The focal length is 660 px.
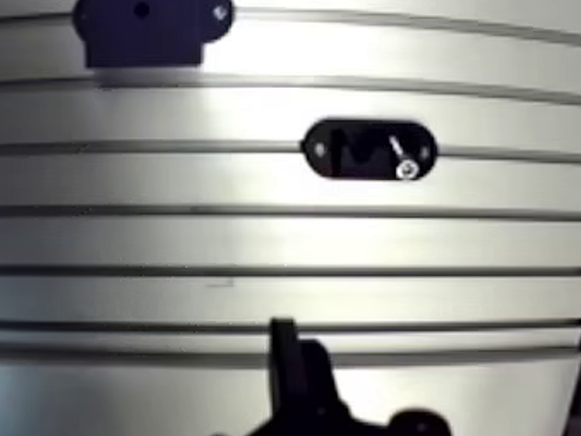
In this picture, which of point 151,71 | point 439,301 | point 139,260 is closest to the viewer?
point 151,71

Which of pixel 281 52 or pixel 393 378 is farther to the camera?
pixel 393 378

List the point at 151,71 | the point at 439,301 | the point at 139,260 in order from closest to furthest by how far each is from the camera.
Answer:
the point at 151,71 < the point at 139,260 < the point at 439,301

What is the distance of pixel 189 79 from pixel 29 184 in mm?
149

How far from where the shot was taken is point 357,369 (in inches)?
21.23

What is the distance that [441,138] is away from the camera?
0.51 m

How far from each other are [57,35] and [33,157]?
97 millimetres

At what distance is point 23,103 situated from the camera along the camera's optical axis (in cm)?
46.9

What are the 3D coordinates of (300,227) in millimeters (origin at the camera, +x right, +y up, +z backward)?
(8, -7, -518)

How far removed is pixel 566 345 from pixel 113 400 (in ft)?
1.36

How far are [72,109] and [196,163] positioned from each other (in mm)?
104

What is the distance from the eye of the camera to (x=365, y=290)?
0.54 m

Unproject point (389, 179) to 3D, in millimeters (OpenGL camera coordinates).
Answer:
(77, 30, -503)

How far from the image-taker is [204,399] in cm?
53.9

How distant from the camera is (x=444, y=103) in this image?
0.50 m

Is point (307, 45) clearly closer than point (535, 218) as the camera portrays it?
Yes

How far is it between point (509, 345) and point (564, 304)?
0.06 meters

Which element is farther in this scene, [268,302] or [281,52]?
[268,302]

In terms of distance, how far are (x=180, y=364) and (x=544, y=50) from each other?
39.6cm

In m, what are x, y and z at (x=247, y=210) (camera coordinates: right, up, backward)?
(-0.033, 0.006, -0.513)

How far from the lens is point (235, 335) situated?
0.54 metres

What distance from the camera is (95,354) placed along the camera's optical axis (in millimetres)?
530

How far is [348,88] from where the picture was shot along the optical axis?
49.3 cm
